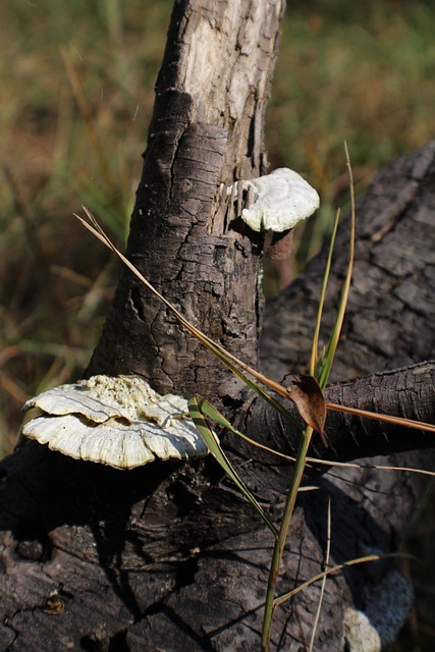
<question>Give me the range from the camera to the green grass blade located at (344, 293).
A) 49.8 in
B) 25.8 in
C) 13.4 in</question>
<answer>C</answer>
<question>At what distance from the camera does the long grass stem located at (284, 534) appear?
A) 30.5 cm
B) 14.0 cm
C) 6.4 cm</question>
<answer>A</answer>
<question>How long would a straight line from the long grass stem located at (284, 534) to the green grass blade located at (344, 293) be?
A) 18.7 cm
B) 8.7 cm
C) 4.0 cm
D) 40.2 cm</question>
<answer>B</answer>
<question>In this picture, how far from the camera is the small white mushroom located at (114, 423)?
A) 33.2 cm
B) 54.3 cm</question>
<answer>A</answer>
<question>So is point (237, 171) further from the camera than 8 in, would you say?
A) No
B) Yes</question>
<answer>B</answer>
